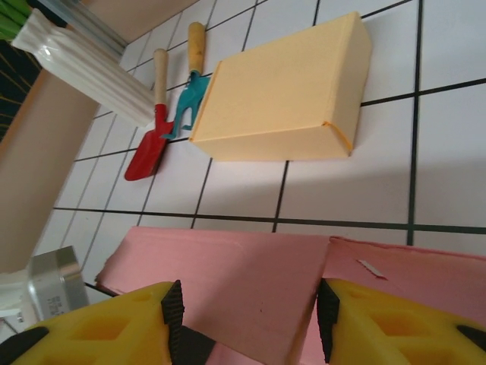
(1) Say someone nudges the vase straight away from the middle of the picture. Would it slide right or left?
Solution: left
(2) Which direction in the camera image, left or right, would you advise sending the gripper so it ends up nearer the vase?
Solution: left
